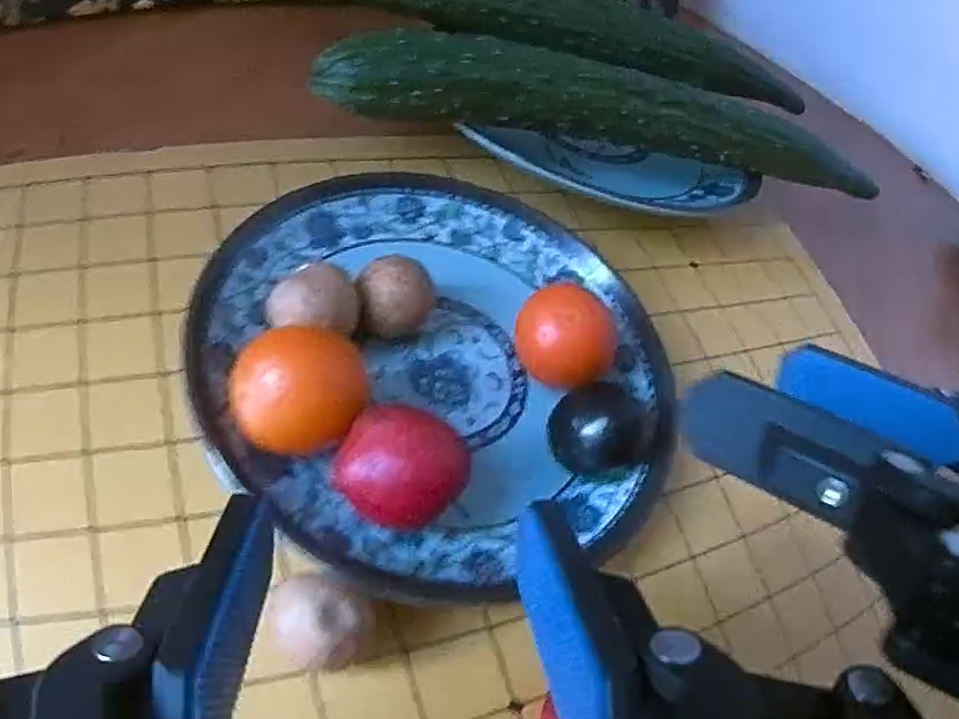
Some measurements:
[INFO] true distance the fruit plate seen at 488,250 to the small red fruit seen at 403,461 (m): 0.11
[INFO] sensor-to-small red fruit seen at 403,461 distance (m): 0.15
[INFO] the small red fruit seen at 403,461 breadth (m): 0.03
